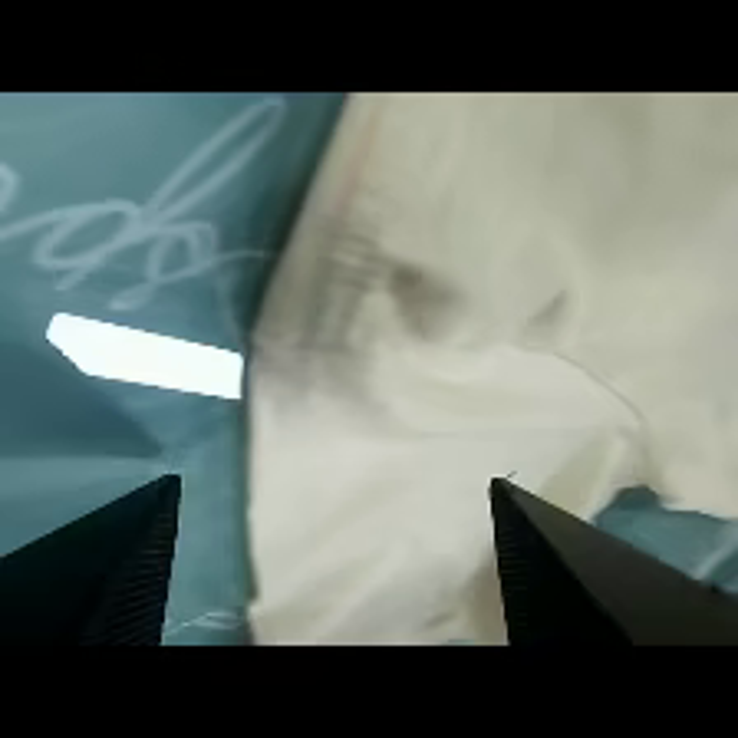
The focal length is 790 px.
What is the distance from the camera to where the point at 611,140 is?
193 mm

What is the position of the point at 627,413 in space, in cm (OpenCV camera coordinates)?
(10.6, 1.2, 29.7)

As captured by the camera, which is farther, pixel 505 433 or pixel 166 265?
pixel 505 433

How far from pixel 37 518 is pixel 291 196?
8.7 cm

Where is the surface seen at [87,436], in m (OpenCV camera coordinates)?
(-0.053, 0.011, 0.163)

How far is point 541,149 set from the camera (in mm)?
182

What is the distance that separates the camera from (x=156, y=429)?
17.1cm

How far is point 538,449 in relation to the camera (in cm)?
27.5

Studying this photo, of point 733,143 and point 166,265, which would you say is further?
point 733,143

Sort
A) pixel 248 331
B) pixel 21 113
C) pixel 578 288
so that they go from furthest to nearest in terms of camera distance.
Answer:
pixel 578 288 → pixel 248 331 → pixel 21 113

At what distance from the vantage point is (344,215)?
0.533ft

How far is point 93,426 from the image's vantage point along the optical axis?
0.162 meters

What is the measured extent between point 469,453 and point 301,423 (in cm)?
7.4

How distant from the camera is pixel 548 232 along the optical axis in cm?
20.3

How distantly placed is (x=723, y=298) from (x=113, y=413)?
0.710 feet

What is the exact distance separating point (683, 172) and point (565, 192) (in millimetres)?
45

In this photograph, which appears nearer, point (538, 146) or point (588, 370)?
point (538, 146)

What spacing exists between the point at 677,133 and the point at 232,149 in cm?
12.6

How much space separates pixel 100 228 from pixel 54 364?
0.029 metres

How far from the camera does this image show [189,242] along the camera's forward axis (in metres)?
0.147

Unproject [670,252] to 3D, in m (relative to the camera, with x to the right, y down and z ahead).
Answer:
(0.099, -0.039, 0.240)

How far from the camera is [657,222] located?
22.6 centimetres

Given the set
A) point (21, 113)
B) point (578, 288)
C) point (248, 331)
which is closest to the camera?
point (21, 113)
